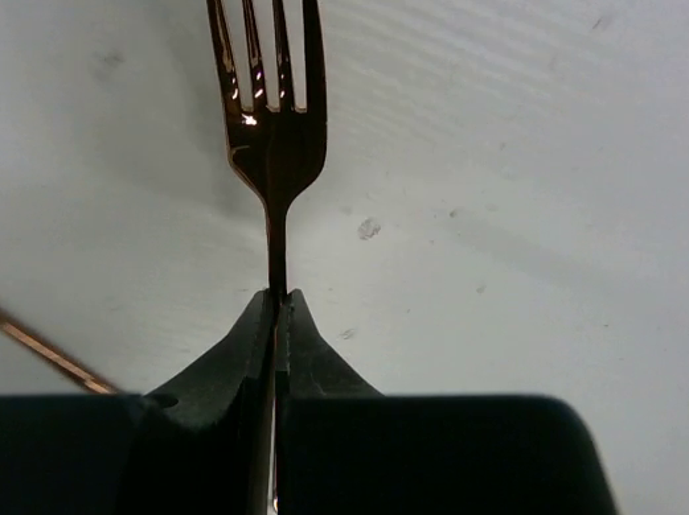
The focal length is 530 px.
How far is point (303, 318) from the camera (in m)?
0.119
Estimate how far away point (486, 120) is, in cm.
14.6
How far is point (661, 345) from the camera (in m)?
0.197
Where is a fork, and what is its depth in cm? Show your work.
Location: (274, 140)
Opposite edges: (225, 124), (326, 112)
Span in the image = √((326 − 225)² + (124 − 112)²) = 102 px
Physical span ≈ 2.4 cm
Depth = focal length × physical span / span in the image = 530 × 2.4 / 102 = 12.5 cm
